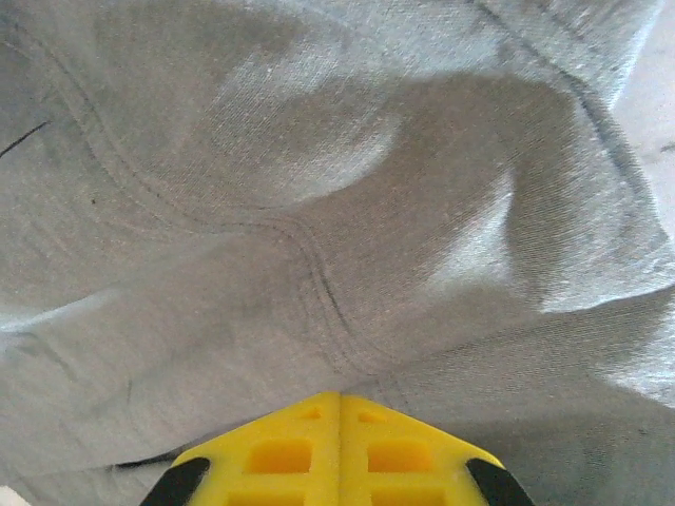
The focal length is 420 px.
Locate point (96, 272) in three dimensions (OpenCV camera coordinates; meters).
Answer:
(-0.079, 0.005, 0.135)

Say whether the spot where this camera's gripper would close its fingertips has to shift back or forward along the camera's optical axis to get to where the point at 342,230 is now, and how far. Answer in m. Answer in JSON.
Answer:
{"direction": "forward", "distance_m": 0.022}

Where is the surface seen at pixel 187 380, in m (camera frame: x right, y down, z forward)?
(-0.065, 0.054, 0.180)

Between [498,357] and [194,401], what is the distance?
0.430 ft

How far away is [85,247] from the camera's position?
12.9 cm

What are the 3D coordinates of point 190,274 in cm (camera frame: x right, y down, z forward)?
(-5.7, 0.7, 16.0)

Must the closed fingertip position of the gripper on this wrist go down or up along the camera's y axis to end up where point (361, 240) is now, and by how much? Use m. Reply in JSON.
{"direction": "up", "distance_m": 0.040}

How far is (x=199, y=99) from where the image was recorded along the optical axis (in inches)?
4.09

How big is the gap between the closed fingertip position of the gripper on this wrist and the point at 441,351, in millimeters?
43

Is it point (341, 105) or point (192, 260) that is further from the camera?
point (192, 260)

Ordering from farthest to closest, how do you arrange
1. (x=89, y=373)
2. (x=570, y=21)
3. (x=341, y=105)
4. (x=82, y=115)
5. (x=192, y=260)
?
(x=89, y=373) > (x=192, y=260) > (x=82, y=115) > (x=341, y=105) > (x=570, y=21)

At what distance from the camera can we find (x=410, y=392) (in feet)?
0.47

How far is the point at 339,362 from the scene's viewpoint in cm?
13.6

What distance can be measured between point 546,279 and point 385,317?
0.144 ft

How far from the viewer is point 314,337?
13.6cm

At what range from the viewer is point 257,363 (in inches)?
6.02

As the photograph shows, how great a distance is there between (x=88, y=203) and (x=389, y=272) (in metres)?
0.09

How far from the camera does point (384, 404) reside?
15.5 cm

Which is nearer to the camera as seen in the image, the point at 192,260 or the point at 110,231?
the point at 110,231

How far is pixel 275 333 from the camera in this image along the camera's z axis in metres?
0.14

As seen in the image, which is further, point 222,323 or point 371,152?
point 222,323

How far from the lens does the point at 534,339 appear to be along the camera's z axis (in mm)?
112

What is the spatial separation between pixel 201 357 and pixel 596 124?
0.15 meters

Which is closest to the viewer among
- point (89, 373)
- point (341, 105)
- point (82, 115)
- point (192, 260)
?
point (341, 105)

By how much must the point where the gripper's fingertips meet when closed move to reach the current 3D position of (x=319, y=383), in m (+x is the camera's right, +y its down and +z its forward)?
(-0.007, 0.008, 0.052)

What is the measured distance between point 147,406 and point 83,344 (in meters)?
0.05

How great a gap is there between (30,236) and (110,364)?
124 mm
